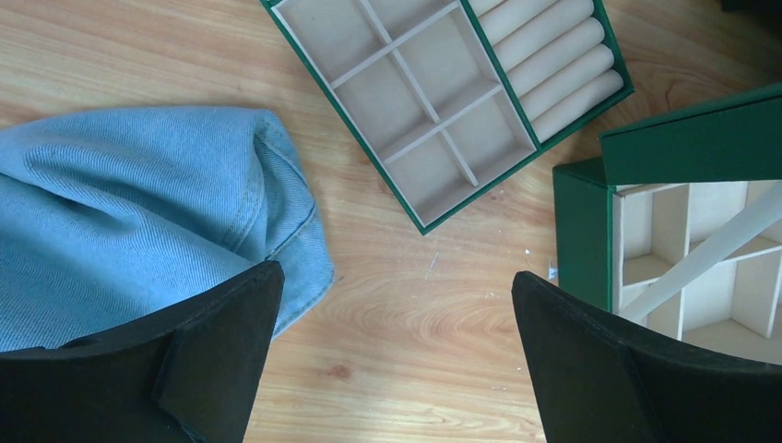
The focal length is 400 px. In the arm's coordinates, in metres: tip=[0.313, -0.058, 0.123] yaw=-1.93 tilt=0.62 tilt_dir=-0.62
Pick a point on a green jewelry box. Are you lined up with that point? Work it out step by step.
Green jewelry box: pixel (463, 82)
Spot straight below the gripper: (366, 206)
Offset right in the image: about 0.057 m
Offset up in the image: about 0.076 m
Image right, in the arm's axes = (cos(yaw), sin(yaw)) = (cos(-1.93), sin(-1.93)) = (-0.352, -0.936)
Image up, in the arm's axes = (-sin(yaw), cos(yaw)) = (0.936, -0.352)
Move = offset right * image right + offset up * image up = 0.057 * (-0.352, -0.936) + 0.076 * (0.936, -0.352) = (0.051, -0.080) m
New position = tip + move = (0.313, -0.058) + (0.051, -0.080) = (0.364, -0.138) m
Distance to move = sqrt(0.051^2 + (-0.080)^2) = 0.095 m
Lined up (within 0.02 m)? 0.095 >= 0.02, so no
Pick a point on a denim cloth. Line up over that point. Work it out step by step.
Denim cloth: pixel (156, 197)
Spot straight below the gripper: (366, 206)
Offset right in the image: about -0.108 m
Offset up in the image: about 0.016 m
Image right, in the arm's axes = (cos(yaw), sin(yaw)) = (cos(-1.93), sin(-1.93)) = (-0.352, -0.936)
Image up, in the arm's axes = (-sin(yaw), cos(yaw)) = (0.936, -0.352)
Move = offset right * image right + offset up * image up = -0.108 * (-0.352, -0.936) + 0.016 * (0.936, -0.352) = (0.053, 0.095) m
New position = tip + move = (0.313, -0.058) + (0.053, 0.095) = (0.366, 0.037) m
Distance to move = sqrt(0.053^2 + 0.095^2) = 0.109 m
Lined up before the move (within 0.02 m)? 0.109 >= 0.02, so no
